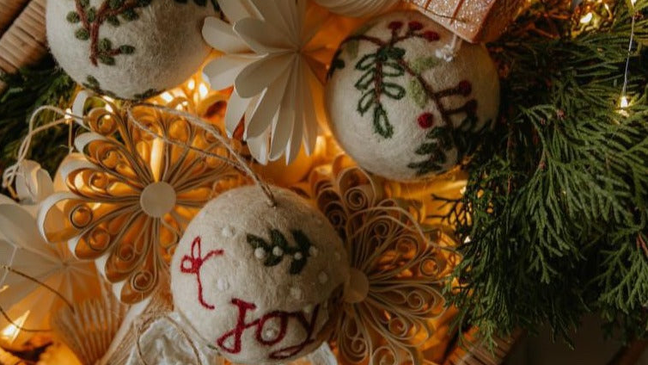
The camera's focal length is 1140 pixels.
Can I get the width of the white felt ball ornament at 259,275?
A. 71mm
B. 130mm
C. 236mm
A
